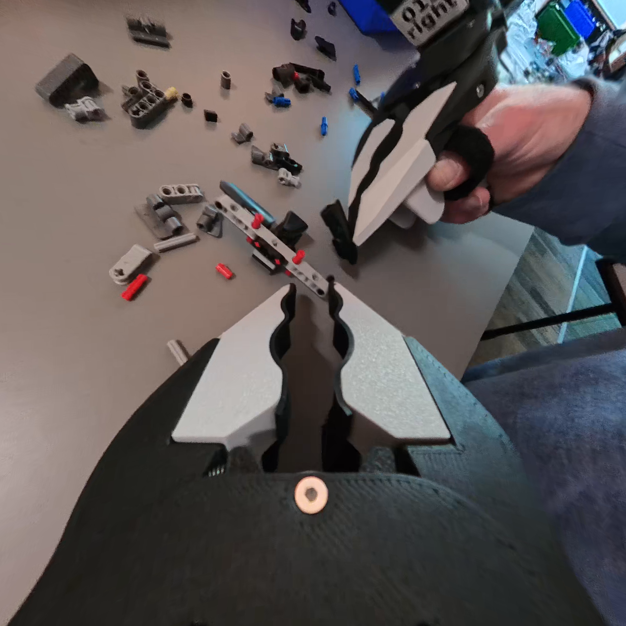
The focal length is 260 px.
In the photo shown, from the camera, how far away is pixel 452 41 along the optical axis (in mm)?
167

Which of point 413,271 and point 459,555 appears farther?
point 413,271

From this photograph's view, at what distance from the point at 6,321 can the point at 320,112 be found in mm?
269

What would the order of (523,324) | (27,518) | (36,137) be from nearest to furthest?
(27,518) < (36,137) < (523,324)

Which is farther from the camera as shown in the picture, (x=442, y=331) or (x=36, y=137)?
(x=442, y=331)

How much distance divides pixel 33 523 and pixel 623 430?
0.875 feet

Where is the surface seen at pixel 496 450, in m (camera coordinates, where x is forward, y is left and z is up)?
(0.060, -0.042, -0.031)

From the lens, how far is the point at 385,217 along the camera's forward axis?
0.155 metres

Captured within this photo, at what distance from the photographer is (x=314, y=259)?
0.637ft

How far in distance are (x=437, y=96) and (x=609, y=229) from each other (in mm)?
183

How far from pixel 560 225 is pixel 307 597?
29.6 cm

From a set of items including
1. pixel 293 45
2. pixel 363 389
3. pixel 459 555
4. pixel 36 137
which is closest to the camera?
pixel 459 555

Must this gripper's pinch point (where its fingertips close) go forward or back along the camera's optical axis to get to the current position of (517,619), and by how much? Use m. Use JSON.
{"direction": "back", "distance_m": 0.115}

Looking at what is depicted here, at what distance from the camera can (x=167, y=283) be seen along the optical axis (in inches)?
5.85

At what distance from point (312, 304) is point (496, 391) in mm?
154

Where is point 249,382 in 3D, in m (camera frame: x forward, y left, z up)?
(0.077, 0.019, -0.020)

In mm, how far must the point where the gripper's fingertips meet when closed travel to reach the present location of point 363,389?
87

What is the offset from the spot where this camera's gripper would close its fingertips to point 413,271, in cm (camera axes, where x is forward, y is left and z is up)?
(8.1, -8.9, 2.1)

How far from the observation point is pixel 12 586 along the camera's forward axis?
0.097m

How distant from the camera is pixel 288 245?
17.2 centimetres

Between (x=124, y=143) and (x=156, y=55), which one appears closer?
(x=124, y=143)

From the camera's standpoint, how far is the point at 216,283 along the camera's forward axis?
16.0 centimetres

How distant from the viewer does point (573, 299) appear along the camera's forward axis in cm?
240.9

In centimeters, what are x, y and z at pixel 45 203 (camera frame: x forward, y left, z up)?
(13.5, 13.8, 5.6)

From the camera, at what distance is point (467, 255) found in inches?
10.73

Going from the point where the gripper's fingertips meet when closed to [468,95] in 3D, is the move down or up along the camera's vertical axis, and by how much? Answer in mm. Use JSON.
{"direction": "up", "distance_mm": 99}

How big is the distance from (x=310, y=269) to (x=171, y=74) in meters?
0.178
